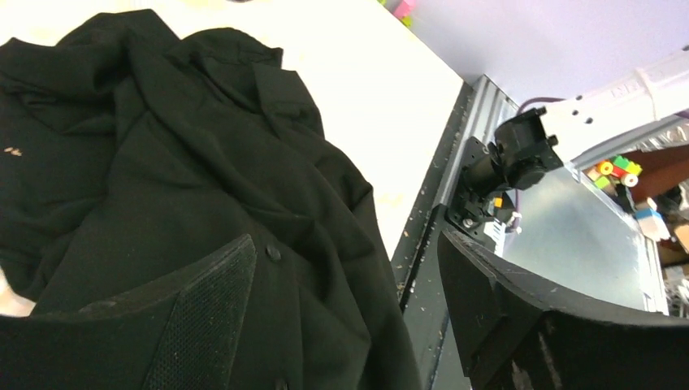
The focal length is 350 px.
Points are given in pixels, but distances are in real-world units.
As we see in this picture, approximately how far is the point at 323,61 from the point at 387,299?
0.36 m

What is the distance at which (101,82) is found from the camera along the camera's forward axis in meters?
0.30

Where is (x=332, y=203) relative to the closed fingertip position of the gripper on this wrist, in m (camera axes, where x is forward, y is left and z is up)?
(0.223, 0.019, 0.010)

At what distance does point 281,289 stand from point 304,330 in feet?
0.14

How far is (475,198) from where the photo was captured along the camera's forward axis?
21.33 inches

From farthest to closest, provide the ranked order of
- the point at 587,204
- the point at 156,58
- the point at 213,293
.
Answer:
the point at 587,204, the point at 156,58, the point at 213,293

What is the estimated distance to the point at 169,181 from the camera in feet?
0.97

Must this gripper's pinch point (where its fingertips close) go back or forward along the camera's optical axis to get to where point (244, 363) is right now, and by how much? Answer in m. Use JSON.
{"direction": "forward", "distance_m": 0.120}

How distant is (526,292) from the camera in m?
0.09

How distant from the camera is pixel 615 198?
2.698 feet

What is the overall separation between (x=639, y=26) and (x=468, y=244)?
27.98 inches

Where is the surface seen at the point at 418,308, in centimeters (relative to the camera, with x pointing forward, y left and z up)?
(42.0, -8.2, -13.6)

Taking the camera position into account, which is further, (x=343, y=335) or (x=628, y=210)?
(x=628, y=210)

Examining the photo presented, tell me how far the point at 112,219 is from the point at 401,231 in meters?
0.32

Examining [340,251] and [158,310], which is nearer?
[158,310]

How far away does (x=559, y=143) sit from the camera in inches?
16.86

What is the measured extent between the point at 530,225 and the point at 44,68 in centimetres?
67.3

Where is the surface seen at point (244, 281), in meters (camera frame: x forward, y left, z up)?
(0.132, 0.040, -0.033)

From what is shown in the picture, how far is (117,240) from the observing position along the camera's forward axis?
26.5 centimetres

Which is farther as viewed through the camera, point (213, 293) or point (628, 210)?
point (628, 210)

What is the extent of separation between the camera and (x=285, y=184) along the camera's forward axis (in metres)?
0.36

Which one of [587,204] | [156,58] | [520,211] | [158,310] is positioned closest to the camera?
[158,310]

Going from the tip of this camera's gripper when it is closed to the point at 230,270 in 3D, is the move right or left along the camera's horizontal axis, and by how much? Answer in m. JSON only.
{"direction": "left", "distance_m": 0.039}

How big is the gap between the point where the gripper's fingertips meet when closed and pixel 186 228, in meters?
0.19

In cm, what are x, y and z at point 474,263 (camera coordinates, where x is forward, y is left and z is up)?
(11.0, -3.9, -2.1)

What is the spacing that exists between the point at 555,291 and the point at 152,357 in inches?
3.66

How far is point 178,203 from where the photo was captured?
0.29 meters
